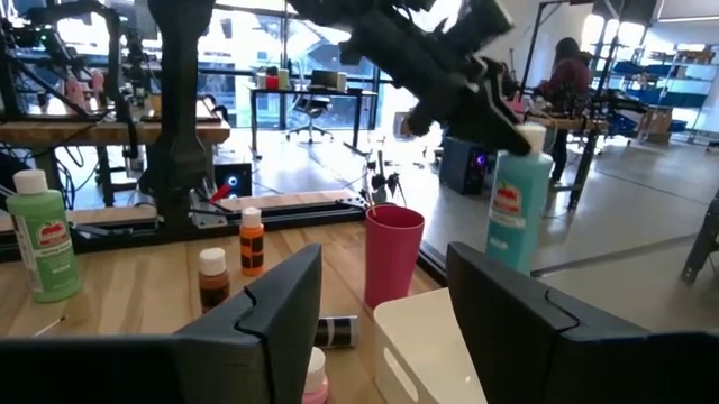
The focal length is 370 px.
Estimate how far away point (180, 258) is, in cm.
57.5
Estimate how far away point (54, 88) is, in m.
1.543
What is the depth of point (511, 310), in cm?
7.3
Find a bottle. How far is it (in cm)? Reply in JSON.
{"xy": [36, 208], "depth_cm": 41.3}
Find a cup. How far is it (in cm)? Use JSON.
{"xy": [400, 253], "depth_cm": 45.7}
